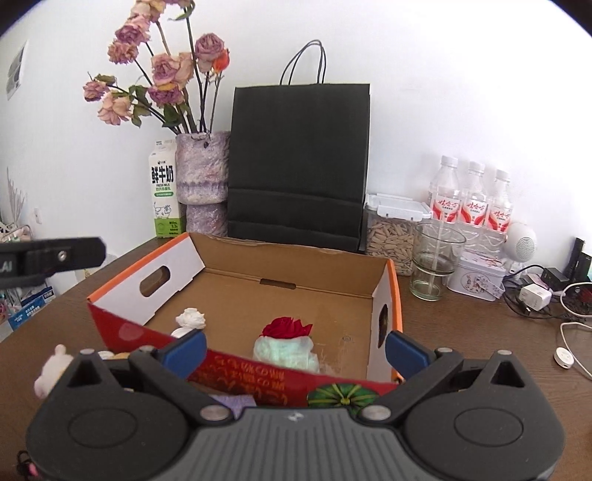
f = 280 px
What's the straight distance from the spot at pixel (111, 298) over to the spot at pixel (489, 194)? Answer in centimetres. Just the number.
64.7
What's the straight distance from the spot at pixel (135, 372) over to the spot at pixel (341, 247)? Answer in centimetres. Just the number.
43.4
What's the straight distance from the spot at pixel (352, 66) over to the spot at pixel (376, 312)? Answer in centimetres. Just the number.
46.9
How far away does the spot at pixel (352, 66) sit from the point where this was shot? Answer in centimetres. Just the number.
43.4
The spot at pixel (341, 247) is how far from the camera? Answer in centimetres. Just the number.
48.2
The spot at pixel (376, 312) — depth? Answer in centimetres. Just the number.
34.7
